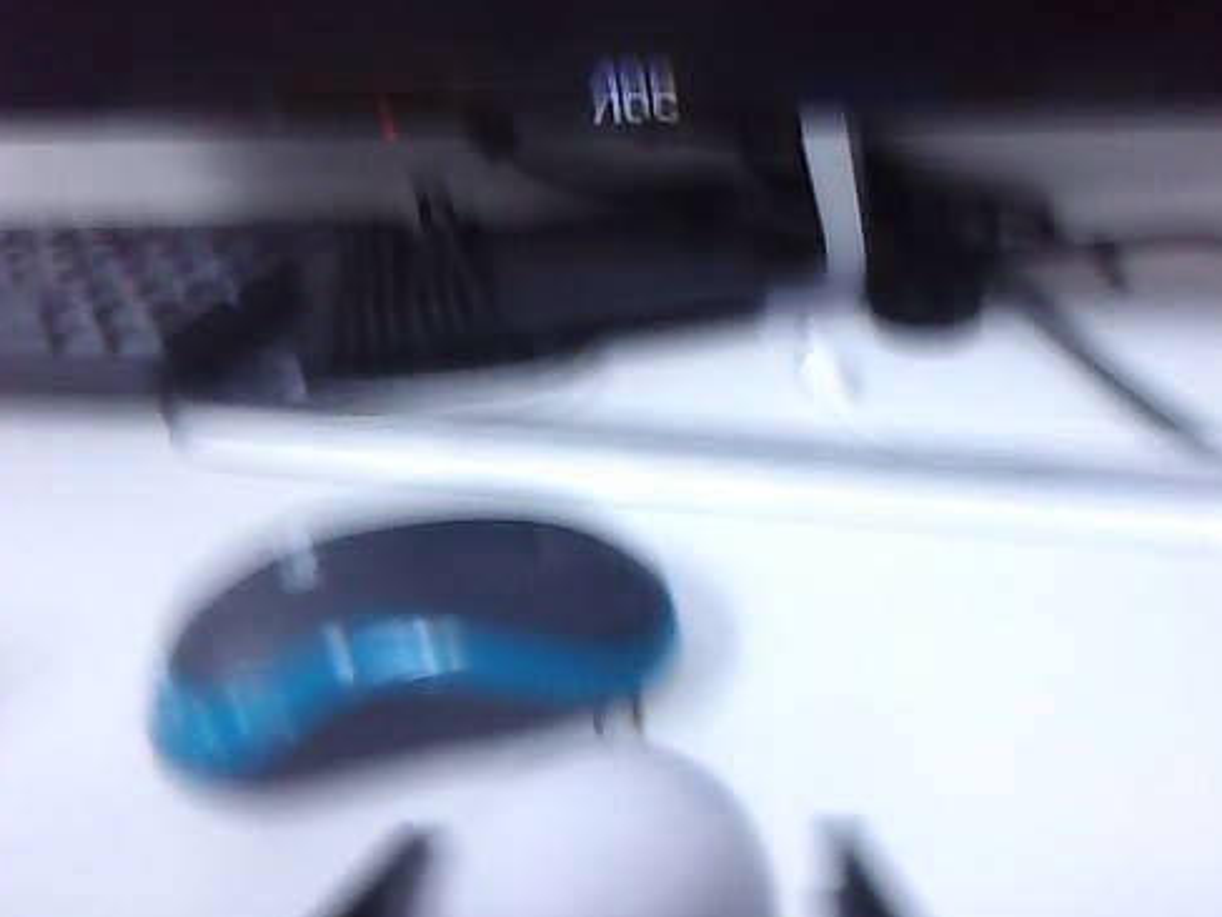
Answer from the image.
[request] What would you say the width of the blue-and-black mouse at (x=379, y=642) is? Answer in a sentence.
[reply] The width across the blue-and-black mouse at (x=379, y=642) works out to 0.041m.
[request] Compute the real length of the blue-and-black mouse at (x=379, y=642). Answer in a sentence.
[reply] The estimate for the length of the blue-and-black mouse at (x=379, y=642) is 0.091m.
[request] Please tell me the depth of the blue-and-black mouse at (x=379, y=642) as seen from the camera. Answer in a sentence.
[reply] The estimated depth of the blue-and-black mouse at (x=379, y=642) from the camera is 0.196m.
